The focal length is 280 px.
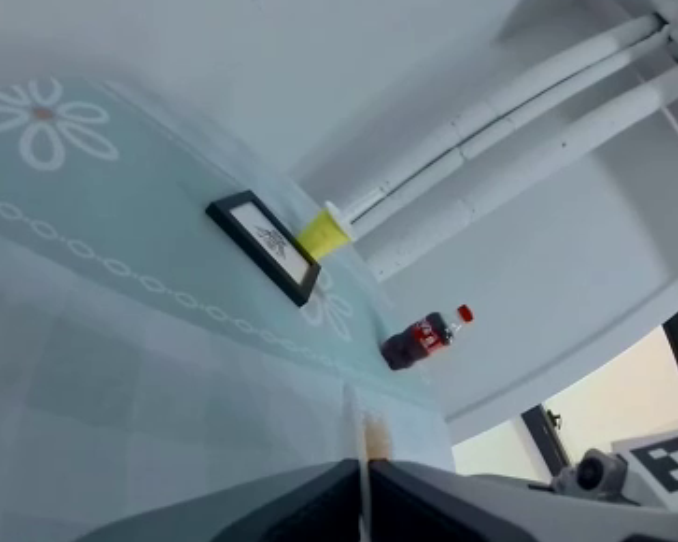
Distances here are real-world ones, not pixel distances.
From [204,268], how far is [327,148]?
0.849 metres

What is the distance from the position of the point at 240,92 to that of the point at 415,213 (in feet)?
1.704

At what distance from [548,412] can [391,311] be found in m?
1.137

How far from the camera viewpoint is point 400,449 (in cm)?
30.5

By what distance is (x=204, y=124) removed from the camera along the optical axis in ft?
1.475

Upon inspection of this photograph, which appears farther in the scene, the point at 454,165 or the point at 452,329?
the point at 454,165

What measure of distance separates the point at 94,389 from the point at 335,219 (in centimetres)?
35.6

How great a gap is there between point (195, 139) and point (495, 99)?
28.13 inches

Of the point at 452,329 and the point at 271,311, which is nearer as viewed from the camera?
the point at 271,311

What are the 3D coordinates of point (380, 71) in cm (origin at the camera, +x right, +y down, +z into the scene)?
(11.4, -60.2, 78.5)

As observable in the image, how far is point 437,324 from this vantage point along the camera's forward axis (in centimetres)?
42.2

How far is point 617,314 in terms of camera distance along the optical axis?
26.41 inches

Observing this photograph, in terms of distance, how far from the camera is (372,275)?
73.3 centimetres

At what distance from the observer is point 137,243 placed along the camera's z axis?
19.6 centimetres

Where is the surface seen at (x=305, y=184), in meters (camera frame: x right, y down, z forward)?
(-0.121, -0.314, 1.021)

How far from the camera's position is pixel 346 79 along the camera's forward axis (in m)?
0.754

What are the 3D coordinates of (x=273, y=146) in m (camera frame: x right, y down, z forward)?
(-0.195, -0.378, 0.837)

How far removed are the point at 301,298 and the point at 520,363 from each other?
0.822 m

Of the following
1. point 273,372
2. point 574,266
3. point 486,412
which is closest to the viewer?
point 273,372

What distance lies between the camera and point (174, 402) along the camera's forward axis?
0.142 metres

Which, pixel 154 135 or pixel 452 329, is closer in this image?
pixel 154 135

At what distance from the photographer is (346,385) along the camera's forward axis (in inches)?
12.08

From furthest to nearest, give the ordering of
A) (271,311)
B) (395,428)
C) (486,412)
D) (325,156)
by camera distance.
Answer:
(325,156) → (486,412) → (395,428) → (271,311)
